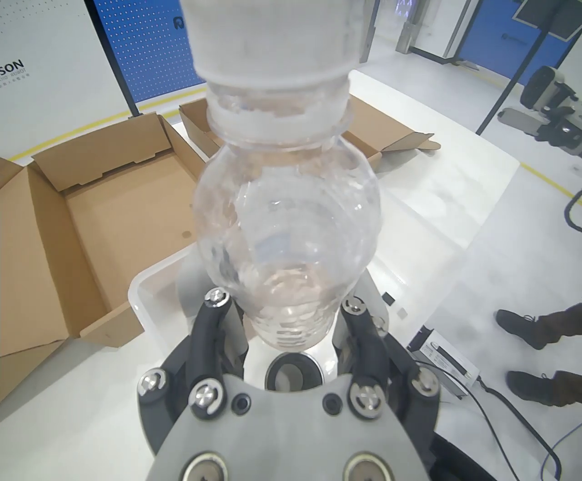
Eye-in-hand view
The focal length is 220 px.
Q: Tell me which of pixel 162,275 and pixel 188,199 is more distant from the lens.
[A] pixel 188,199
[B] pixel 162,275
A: A
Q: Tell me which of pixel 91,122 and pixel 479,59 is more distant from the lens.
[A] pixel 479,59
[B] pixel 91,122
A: A
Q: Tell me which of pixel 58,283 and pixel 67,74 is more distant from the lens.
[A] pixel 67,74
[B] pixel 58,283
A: A
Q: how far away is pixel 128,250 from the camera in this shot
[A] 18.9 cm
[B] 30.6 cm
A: B
